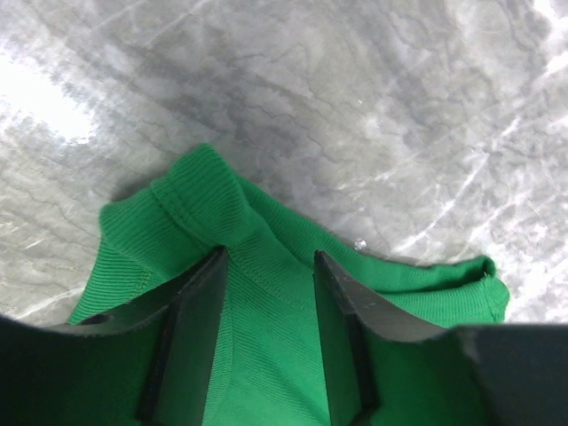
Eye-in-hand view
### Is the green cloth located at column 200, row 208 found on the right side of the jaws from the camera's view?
No

